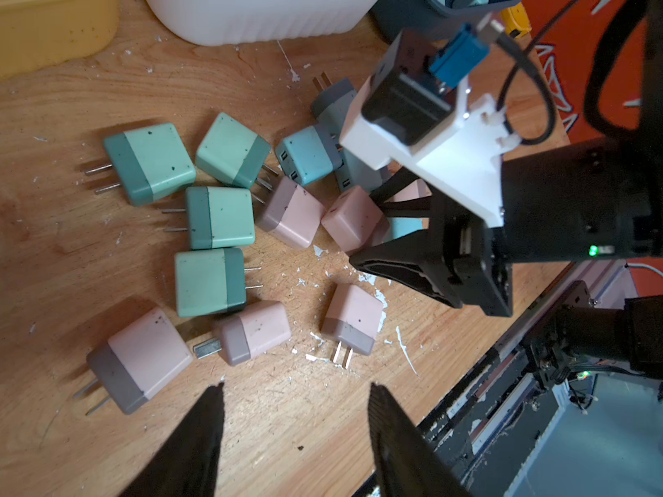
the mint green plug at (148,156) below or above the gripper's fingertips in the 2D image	above
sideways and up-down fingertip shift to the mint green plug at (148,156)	9.4 cm left, 5.2 cm up
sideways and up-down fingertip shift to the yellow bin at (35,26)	13.8 cm left, 11.6 cm up
